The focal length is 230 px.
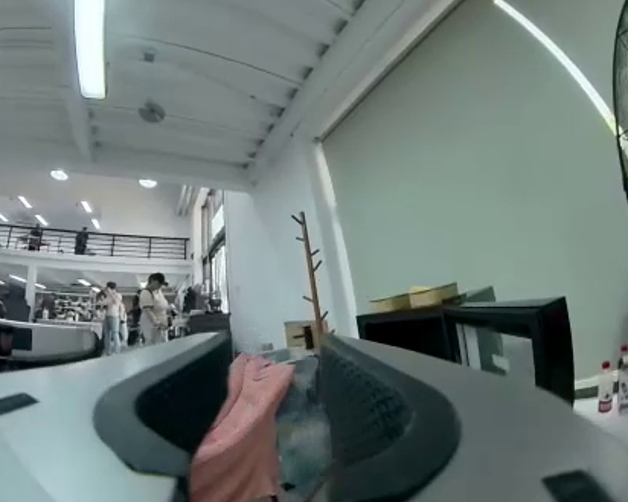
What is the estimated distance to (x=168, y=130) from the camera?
71.45 inches

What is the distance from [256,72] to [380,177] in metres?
1.290

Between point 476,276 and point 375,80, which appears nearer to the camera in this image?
point 476,276

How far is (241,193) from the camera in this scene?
3.075m

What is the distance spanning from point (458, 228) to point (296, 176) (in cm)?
136.0

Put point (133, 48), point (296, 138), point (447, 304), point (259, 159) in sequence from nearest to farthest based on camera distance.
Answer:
point (447, 304), point (133, 48), point (296, 138), point (259, 159)

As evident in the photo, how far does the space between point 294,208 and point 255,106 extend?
41.02 inches

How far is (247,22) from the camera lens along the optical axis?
106.8cm

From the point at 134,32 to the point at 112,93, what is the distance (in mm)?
633

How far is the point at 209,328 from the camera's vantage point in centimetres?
231.8

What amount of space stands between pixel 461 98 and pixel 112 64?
2.372 m

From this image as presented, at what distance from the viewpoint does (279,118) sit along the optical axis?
6.694 ft

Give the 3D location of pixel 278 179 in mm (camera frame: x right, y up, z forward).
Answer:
(-356, 734, 2252)

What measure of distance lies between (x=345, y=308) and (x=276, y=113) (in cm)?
186.5

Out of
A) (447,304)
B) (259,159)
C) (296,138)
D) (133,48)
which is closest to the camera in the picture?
(447,304)

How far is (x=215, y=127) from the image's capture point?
196.2 centimetres

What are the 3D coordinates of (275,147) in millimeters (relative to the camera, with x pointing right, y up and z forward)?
(-383, 1075, 2206)

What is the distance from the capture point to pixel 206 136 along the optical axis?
6.724 feet

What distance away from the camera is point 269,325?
2383 mm

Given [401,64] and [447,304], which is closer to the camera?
[447,304]

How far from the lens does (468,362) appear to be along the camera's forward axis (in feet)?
1.509

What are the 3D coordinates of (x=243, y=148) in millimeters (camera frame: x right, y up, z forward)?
(-798, 1181, 2397)

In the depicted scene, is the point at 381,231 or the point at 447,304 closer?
the point at 447,304
